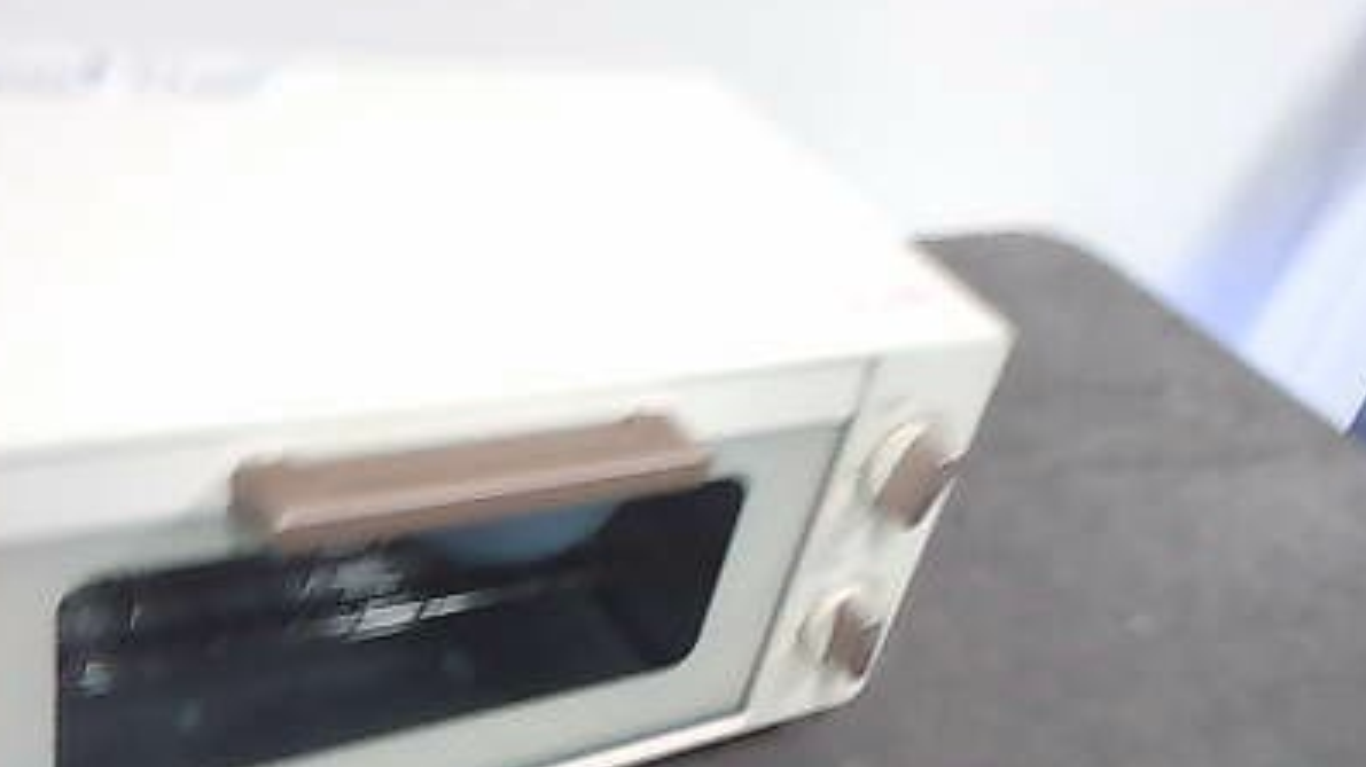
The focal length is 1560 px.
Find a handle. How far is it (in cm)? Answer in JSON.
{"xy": [359, 497], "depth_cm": 39.5}
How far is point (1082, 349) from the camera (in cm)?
101.4
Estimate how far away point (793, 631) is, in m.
0.592
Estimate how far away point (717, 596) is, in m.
0.556
